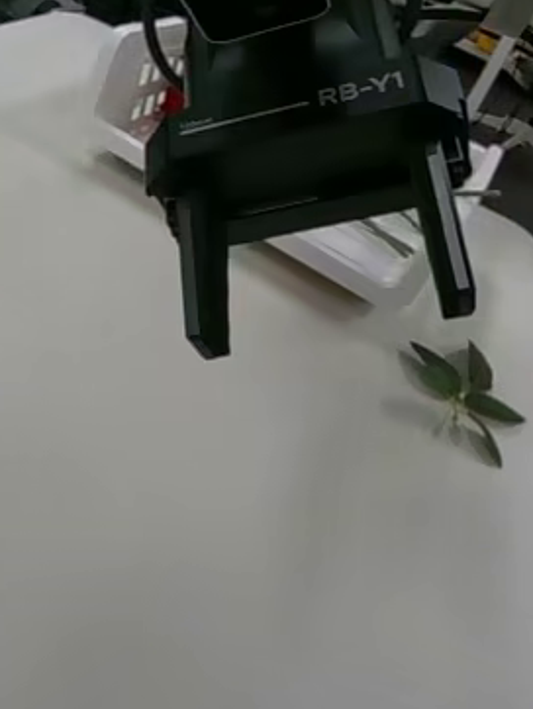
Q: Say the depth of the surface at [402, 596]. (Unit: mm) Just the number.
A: 469
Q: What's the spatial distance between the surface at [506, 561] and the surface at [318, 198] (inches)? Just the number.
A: 12.9
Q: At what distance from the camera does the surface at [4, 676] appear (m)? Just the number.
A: 0.343
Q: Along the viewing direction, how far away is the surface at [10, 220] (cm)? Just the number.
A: 59.8
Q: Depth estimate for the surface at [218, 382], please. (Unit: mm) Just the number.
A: 547
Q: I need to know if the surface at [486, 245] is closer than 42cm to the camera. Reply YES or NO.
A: NO
